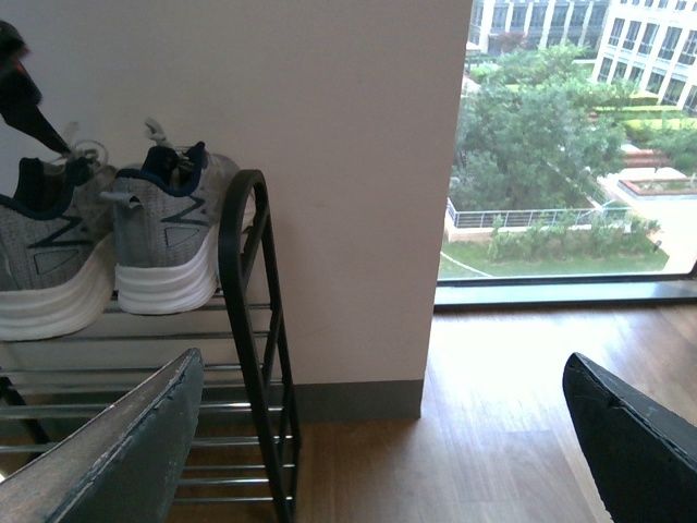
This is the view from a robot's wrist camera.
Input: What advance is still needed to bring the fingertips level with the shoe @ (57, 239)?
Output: 8.8 in
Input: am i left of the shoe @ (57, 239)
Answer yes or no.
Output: no
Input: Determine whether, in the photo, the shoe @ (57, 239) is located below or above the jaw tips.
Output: above
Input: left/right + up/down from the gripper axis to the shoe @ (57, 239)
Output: left by 9.3 in, then down by 3.1 in
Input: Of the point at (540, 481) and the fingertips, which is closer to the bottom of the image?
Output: the point at (540, 481)
